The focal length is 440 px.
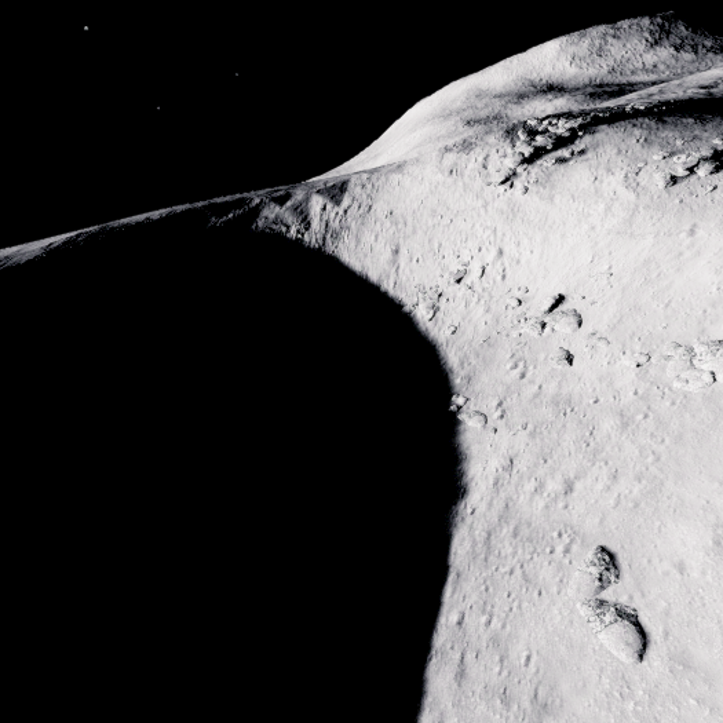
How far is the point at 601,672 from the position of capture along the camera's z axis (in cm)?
962

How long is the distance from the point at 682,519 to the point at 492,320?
1846 centimetres

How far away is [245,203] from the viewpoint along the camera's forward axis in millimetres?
53242

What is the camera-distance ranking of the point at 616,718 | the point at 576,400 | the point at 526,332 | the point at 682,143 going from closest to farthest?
the point at 616,718 < the point at 576,400 < the point at 526,332 < the point at 682,143

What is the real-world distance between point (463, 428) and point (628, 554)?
34.9 ft

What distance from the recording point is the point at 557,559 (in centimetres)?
1301

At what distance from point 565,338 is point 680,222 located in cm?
1010

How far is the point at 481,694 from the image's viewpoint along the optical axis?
34.3 feet

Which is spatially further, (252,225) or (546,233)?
(252,225)

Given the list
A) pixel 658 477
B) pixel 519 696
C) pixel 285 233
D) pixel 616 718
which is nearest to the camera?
pixel 616 718

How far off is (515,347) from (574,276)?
627 centimetres

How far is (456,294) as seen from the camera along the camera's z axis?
3288 cm

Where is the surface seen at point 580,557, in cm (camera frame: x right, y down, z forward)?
(648, 573, 1269)

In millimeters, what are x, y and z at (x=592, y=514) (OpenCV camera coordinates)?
(7488, 4896, 13845)

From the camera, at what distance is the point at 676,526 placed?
11.9 meters

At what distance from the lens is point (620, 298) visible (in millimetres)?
23345

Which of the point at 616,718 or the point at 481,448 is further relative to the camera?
the point at 481,448

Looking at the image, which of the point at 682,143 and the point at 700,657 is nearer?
the point at 700,657

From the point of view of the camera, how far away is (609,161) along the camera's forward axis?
1265 inches

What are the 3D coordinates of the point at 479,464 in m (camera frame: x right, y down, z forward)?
(5.29, 4.52, 19.20)

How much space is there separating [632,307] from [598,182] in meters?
14.1

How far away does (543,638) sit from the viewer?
11000mm

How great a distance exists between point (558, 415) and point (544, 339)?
6.72 metres
